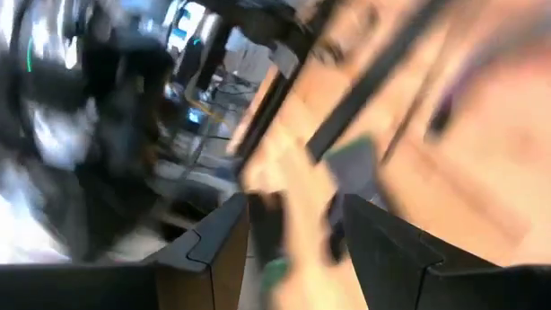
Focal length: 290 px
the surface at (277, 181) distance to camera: 0.625 meters.
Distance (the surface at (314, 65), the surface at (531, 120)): 0.433 meters.
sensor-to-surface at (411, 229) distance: 0.074 meters.
